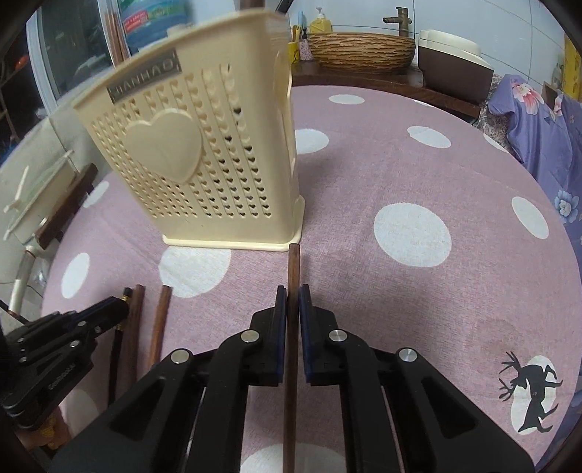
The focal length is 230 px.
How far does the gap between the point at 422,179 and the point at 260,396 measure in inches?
9.60

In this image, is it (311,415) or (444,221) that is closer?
(311,415)

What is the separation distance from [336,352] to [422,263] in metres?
0.116

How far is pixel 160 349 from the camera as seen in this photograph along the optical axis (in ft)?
0.431

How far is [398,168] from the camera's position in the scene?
224mm

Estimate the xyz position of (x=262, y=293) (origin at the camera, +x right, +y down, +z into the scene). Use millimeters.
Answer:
(-20, 40, 155)

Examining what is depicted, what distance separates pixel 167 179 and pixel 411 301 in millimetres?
182

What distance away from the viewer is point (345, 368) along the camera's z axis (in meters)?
0.063

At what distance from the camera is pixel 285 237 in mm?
169

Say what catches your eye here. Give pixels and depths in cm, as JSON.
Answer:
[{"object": "woven bowl", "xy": [361, 50], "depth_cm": 46.6}, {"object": "cream perforated utensil holder", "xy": [203, 162], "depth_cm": 11.6}]

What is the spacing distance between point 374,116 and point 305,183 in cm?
21.0

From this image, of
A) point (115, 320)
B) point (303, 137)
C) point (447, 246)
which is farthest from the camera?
point (303, 137)

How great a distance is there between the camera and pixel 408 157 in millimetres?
234

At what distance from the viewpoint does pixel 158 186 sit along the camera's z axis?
0.136 metres

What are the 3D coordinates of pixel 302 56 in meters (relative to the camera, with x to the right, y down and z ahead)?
(0.052, -0.795, 0.768)

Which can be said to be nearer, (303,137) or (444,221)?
(444,221)

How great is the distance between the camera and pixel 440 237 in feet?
0.530

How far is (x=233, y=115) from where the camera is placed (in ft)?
0.299
